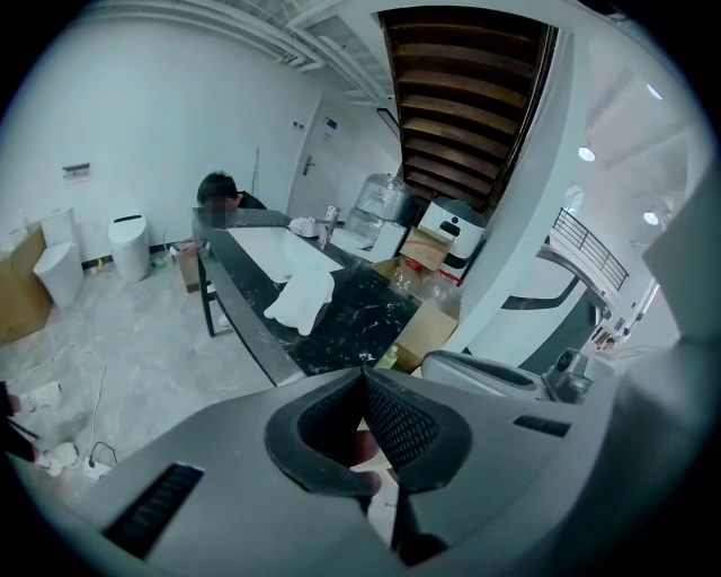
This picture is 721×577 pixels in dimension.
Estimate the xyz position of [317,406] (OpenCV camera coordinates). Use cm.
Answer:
(-1.9, 5.3, 6.5)

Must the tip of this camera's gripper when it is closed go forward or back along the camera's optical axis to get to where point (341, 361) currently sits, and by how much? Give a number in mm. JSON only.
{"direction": "forward", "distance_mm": 172}

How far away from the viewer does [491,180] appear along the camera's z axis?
4.987ft

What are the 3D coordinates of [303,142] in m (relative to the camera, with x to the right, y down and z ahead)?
(-0.821, -2.110, 2.004)

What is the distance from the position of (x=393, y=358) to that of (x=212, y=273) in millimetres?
886

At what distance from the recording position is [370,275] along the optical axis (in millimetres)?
639

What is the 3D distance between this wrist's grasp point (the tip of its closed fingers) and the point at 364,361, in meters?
0.21

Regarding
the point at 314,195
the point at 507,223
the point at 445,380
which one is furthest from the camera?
the point at 314,195

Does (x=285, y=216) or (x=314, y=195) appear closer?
(x=285, y=216)

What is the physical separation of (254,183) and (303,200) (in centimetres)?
90.8

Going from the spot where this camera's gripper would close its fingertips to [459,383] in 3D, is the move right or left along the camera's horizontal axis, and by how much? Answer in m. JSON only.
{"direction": "right", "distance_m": 0.061}

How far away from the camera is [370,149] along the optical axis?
3.01 m

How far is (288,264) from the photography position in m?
0.50

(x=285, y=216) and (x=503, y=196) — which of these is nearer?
(x=285, y=216)

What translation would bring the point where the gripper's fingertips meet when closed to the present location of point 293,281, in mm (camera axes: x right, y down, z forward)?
(-143, -63, 225)

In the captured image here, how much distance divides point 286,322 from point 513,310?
1154 mm

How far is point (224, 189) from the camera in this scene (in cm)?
71.6

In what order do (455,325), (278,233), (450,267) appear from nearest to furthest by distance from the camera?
(278,233) < (455,325) < (450,267)

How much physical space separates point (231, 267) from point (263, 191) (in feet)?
7.59

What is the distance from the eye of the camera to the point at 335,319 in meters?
0.37

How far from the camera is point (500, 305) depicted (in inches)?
24.51

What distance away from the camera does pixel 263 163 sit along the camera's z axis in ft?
5.86

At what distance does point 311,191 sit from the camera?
2641 millimetres

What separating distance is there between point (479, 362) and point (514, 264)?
2.292ft

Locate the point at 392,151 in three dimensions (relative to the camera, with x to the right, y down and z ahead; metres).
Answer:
(0.800, -3.264, 3.473)

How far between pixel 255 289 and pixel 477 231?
1.53 m

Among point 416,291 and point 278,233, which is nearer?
point 278,233
